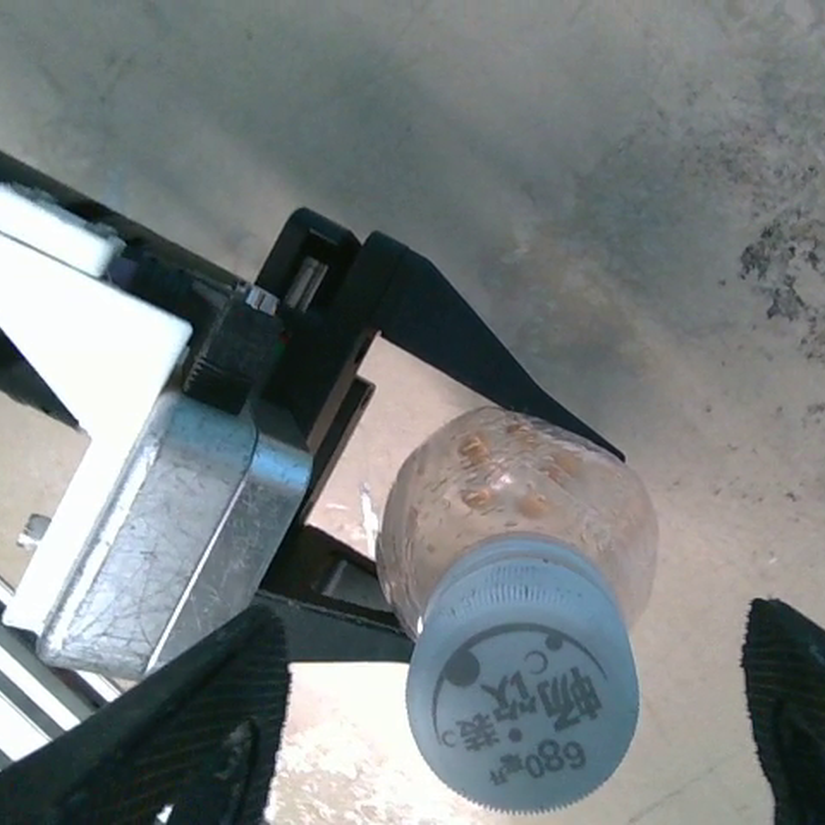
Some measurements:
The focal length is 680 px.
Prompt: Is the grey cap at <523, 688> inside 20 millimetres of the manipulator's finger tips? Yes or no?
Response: yes

